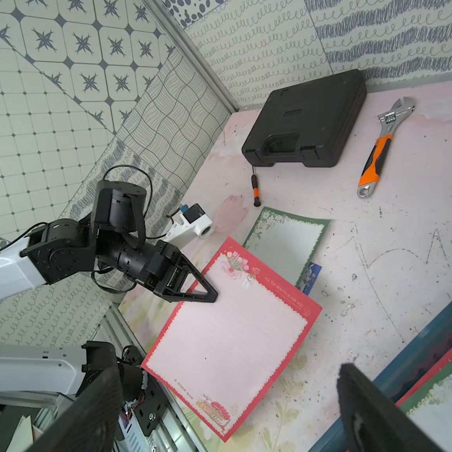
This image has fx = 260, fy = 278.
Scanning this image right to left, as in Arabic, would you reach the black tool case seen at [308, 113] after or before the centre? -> before
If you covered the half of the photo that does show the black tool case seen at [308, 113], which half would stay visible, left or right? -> left
